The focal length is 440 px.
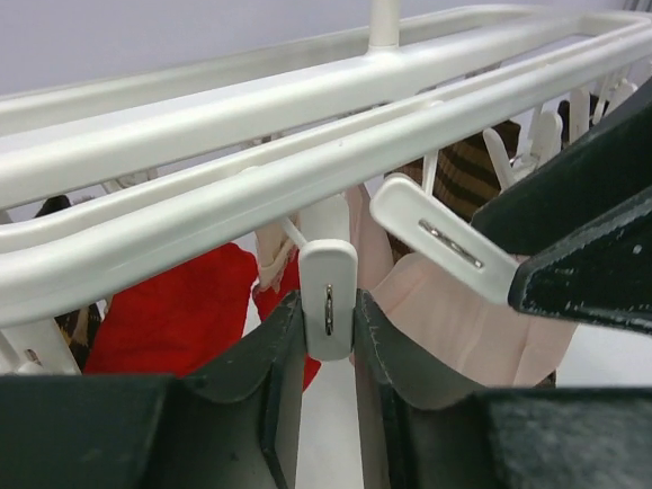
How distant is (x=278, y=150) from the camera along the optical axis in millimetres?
114

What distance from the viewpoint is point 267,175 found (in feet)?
0.346

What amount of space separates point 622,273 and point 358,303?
0.067 meters

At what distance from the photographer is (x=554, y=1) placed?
2.043ft

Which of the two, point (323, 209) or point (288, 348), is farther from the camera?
point (323, 209)

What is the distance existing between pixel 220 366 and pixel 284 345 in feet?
0.056

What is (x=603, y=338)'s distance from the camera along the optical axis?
0.557 m

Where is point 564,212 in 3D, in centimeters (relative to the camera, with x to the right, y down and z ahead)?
(7.7, -1.0, 14.2)

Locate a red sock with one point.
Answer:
(173, 312)

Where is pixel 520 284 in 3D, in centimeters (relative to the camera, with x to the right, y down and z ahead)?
(4.8, 1.0, 10.9)

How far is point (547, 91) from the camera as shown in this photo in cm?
16.9

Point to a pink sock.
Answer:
[466, 329]

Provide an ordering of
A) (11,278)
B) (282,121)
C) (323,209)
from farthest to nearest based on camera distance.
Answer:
(282,121)
(323,209)
(11,278)

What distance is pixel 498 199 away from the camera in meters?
0.147

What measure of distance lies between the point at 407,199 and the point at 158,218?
0.069 meters

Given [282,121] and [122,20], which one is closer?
[282,121]

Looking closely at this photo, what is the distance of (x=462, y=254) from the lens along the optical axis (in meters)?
0.136

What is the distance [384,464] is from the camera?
2.77 inches

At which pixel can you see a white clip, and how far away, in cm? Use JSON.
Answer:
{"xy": [329, 278], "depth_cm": 12.4}

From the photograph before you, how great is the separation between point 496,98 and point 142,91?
0.139 meters
